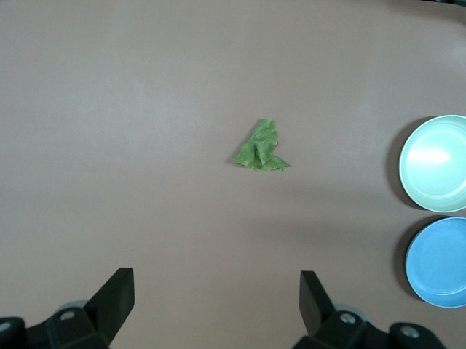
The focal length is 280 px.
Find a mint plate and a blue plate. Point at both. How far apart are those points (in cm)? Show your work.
Mint plate: pixel (437, 164), depth ≈ 57.5 cm
Blue plate: pixel (439, 262), depth ≈ 59.8 cm
Difference in the image plane ≈ 21.0 cm
Depth difference = 59.8 - 57.5 = 2.3 cm
Straight-line distance = √(difference in the image plane² + depth difference²) = √(21.0² + 2.3²) = 21.1 cm
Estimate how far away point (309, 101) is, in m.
0.57
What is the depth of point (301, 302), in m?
0.14
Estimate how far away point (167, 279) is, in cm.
60.0
